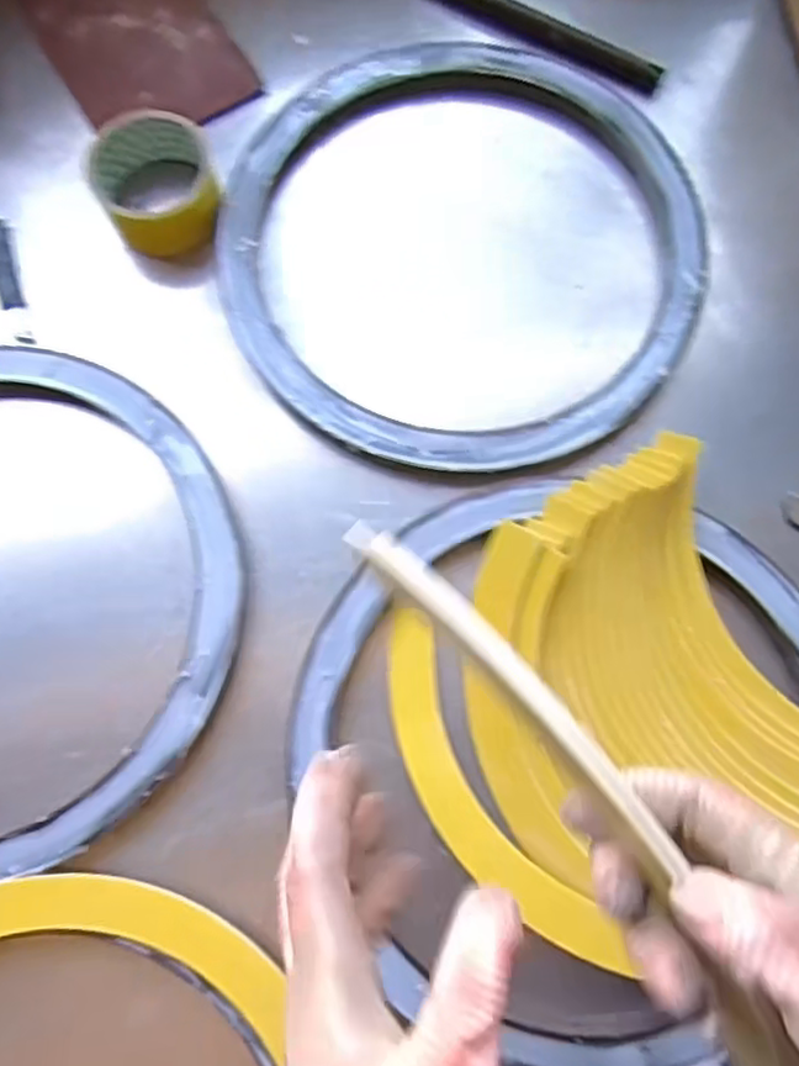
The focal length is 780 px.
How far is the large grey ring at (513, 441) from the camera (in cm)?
56.0
